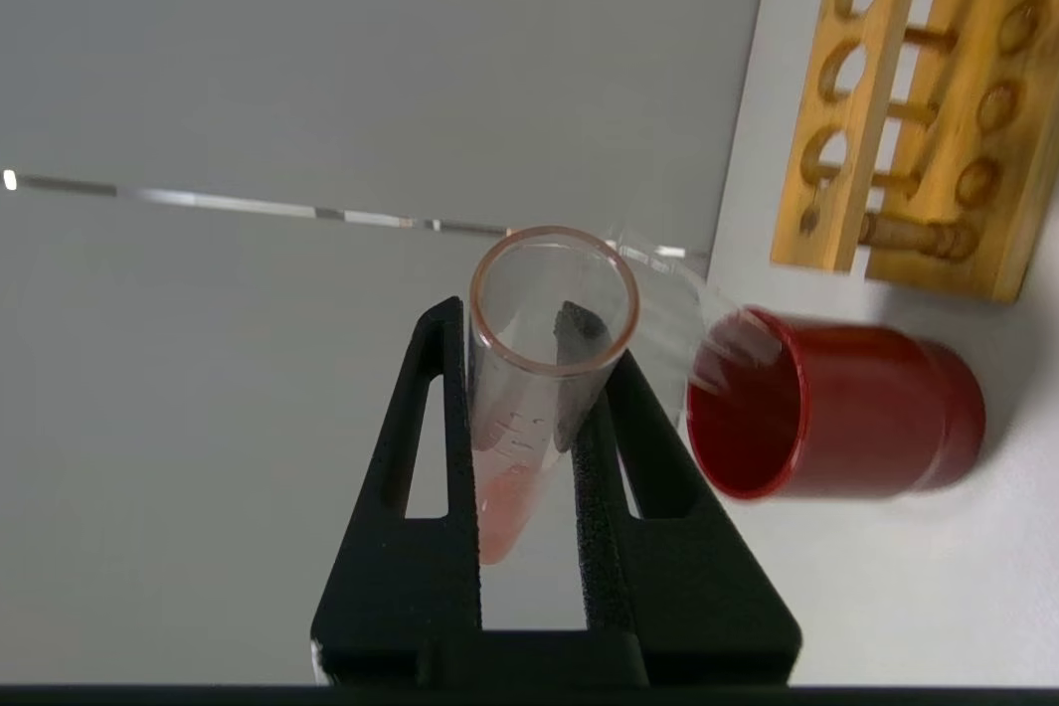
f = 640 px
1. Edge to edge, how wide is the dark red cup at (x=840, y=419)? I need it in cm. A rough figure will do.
7
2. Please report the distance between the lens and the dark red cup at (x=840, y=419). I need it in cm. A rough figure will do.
24
